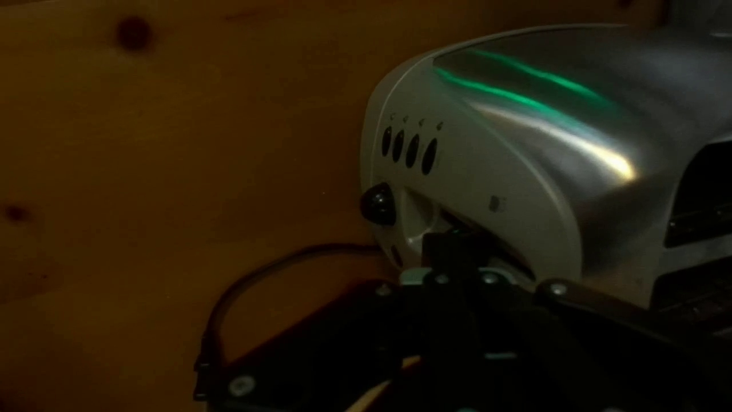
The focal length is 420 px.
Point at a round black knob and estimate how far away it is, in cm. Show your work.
Pixel: (377, 199)
Endpoints: (378, 184), (378, 224)
Span in pixels = 224 - 184 = 40 px
Physical span ≈ 2.2 cm
Depth = focal length · physical span / span in pixels = 420 · 2.2 / 40 = 23.1 cm
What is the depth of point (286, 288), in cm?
32.4
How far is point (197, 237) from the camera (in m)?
0.286
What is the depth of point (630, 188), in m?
0.145
